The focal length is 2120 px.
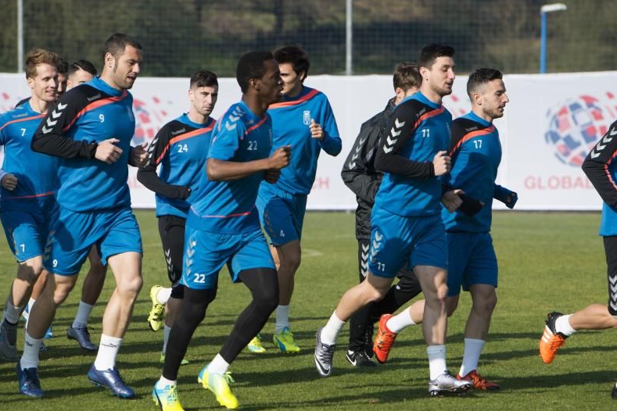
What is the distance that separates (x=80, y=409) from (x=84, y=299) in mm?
4980

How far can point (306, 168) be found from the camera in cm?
1814

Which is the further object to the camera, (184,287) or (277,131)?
(277,131)

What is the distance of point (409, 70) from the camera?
16.9 m

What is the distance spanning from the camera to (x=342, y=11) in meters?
51.0

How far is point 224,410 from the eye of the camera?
1347cm

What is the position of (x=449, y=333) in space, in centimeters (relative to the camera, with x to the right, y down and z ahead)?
(132, 120, 1986)

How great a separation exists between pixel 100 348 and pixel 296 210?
13.9 ft

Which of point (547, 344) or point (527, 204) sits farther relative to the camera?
point (527, 204)

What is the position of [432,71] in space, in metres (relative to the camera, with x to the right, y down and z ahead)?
(0.84, -0.91, 14.37)

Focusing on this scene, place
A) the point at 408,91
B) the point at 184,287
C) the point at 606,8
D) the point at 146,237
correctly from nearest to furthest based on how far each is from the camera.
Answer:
1. the point at 184,287
2. the point at 408,91
3. the point at 146,237
4. the point at 606,8

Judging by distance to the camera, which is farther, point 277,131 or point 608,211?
point 277,131

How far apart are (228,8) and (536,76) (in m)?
19.7

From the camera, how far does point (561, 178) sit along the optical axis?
4228cm

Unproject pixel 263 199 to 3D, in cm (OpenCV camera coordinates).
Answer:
(-38, -5, 1797)

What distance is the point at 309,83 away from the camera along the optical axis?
4310cm

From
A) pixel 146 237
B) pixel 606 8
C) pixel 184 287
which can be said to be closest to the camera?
pixel 184 287

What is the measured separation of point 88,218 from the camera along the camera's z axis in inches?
559

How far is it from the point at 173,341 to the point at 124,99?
2.32 meters

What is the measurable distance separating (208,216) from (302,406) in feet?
4.83

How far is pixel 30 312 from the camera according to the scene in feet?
48.6

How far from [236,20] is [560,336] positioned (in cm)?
4646

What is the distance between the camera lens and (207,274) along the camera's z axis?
13162 mm
